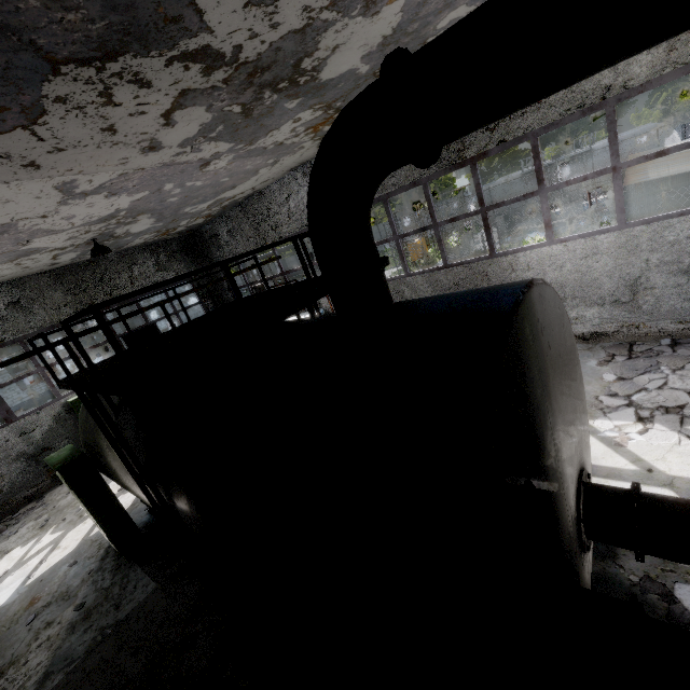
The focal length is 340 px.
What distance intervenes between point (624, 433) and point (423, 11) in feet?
23.3

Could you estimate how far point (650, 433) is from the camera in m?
5.52

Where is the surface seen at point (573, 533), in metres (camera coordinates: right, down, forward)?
(2.18, 1.80, 3.30)

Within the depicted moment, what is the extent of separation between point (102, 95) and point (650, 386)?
950cm

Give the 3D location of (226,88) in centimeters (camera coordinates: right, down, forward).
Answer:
(-166, -359, 484)

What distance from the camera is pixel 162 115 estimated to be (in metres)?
4.90

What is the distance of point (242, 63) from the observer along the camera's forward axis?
4.36 meters

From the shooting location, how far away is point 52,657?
5.62 meters

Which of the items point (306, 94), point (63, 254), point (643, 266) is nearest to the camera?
point (306, 94)

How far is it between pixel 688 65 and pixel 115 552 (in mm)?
14309

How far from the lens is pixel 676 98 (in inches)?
1158

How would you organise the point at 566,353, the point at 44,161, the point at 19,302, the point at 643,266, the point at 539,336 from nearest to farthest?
the point at 539,336, the point at 566,353, the point at 44,161, the point at 643,266, the point at 19,302

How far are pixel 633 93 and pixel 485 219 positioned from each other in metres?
3.28

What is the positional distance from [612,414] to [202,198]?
11651 millimetres

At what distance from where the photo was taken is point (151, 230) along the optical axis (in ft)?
40.3

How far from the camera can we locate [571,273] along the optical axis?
810 cm

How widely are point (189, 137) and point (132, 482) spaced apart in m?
5.88

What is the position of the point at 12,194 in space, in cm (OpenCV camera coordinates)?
(-535, -242, 555)

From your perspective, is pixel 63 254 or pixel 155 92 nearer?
pixel 155 92

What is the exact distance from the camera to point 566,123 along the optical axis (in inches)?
276

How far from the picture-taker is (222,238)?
15.1 meters

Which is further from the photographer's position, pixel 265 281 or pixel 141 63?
pixel 265 281
